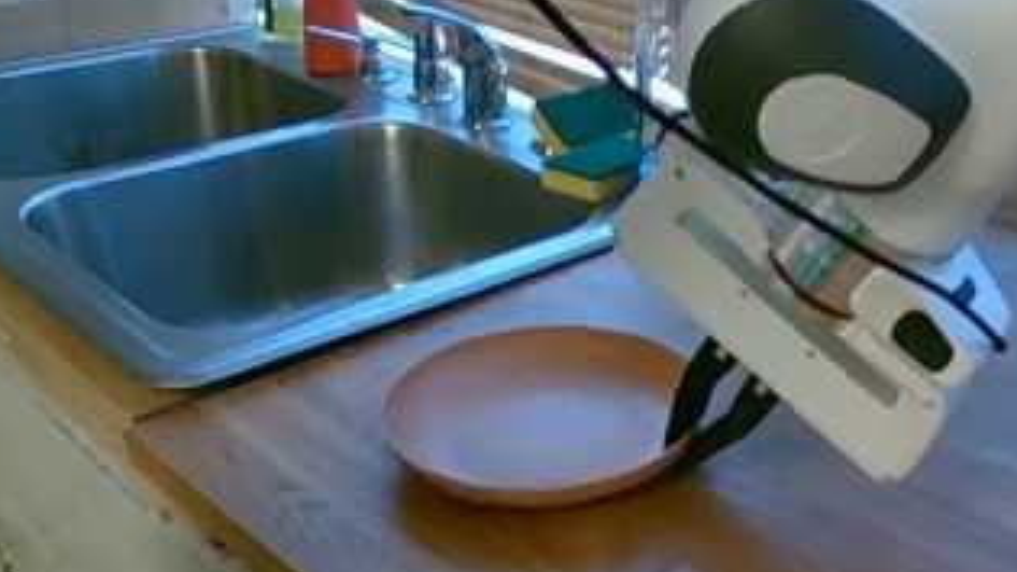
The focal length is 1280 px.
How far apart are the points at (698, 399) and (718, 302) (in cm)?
6.6
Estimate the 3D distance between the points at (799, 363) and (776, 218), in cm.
8.1
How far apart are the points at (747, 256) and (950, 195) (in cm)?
11.9
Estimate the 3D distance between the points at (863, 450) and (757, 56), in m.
0.237
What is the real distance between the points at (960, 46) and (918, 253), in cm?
10.2
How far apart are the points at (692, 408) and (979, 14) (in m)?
0.278
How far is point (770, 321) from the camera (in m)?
0.629
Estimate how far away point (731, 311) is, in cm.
63.8
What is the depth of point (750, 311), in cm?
63.2
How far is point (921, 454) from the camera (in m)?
0.616
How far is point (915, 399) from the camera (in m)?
0.607
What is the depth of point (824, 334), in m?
0.620
